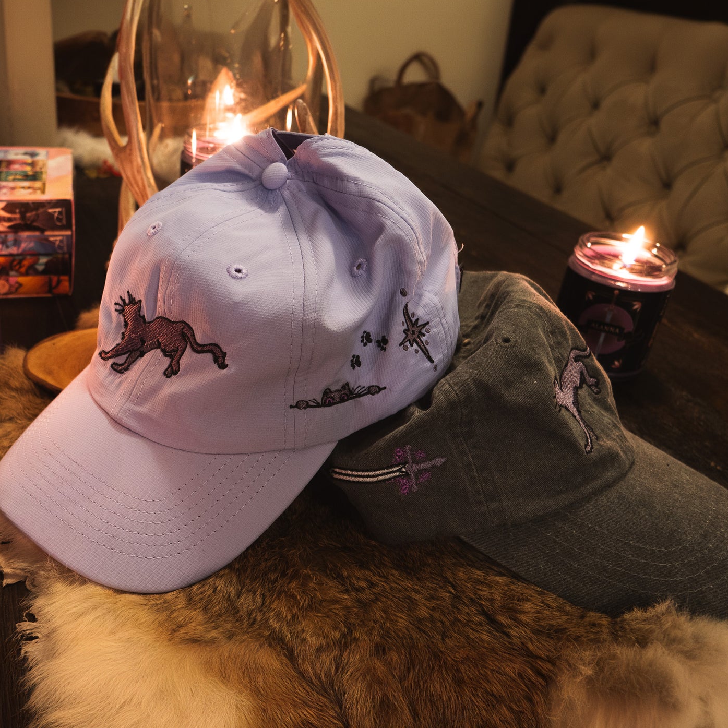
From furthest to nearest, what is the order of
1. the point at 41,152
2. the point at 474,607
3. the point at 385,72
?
the point at 385,72 > the point at 41,152 > the point at 474,607

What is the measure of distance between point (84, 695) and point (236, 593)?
95mm

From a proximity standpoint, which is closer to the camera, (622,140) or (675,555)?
(675,555)

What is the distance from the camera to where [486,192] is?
1.14m

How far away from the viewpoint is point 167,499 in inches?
16.5

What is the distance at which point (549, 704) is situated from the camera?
0.35 metres

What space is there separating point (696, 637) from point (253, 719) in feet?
0.81

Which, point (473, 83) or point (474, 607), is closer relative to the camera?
point (474, 607)

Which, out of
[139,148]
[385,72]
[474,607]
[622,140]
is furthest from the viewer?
[385,72]

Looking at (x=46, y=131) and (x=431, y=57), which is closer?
(x=46, y=131)

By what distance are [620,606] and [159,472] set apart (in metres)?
0.30

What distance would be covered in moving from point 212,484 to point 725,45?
57.4 inches

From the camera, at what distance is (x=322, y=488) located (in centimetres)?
48

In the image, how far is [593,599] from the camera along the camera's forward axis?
41 cm

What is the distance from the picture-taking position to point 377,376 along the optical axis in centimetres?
43

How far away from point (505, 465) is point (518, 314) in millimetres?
105

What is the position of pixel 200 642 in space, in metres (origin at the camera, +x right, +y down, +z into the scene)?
(-0.09, 0.16, 0.37)

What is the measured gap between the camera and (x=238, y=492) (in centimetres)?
42

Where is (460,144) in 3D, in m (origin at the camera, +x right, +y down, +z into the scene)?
(0.29, -0.67, 2.02)

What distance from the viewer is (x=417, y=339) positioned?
0.43 metres

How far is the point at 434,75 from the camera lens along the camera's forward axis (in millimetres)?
2057

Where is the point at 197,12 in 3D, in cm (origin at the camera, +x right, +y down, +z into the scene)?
(-18, -37, 70)

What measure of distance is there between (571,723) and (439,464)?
6.1 inches
